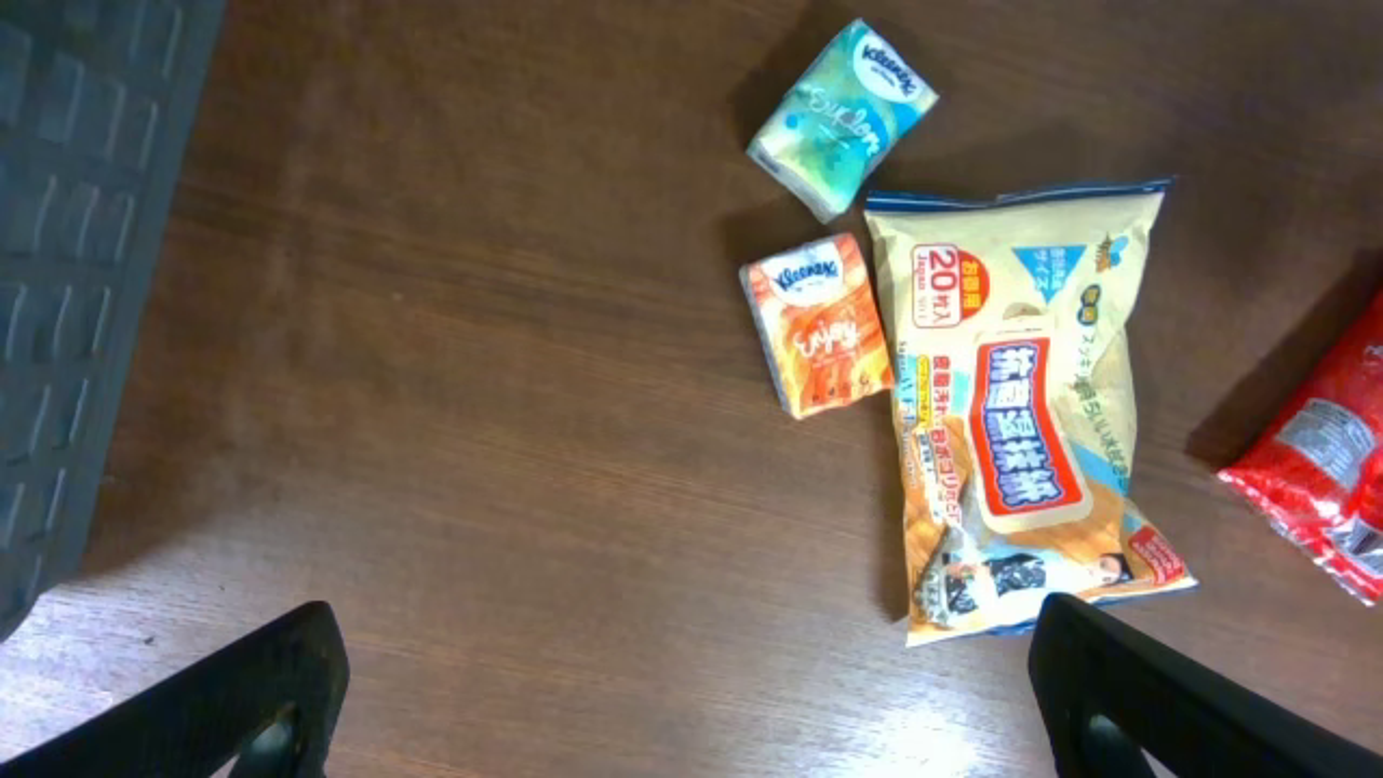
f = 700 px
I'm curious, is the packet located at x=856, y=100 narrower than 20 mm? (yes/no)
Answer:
no
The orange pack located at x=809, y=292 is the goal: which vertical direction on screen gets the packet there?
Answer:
down
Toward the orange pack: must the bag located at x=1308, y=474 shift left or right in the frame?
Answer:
left
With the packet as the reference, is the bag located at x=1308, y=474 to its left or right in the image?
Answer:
right
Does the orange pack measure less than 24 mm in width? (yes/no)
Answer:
no
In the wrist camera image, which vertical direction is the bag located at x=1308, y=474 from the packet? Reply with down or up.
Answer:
down
